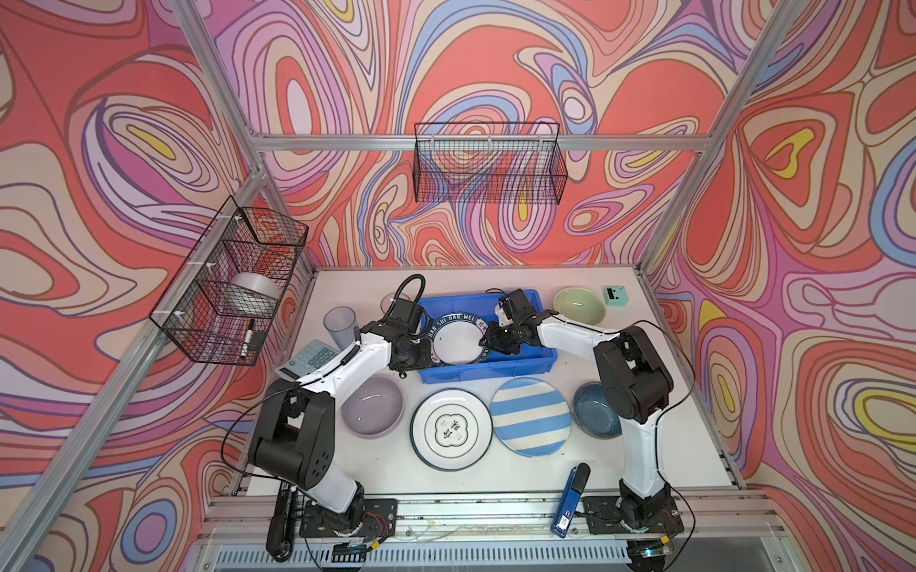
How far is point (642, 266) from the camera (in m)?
1.274
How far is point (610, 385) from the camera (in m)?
0.568
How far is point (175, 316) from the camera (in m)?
0.633
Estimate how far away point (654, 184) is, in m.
1.055
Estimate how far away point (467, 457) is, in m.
0.815
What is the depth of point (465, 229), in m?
1.174
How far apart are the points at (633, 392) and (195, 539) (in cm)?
89.9
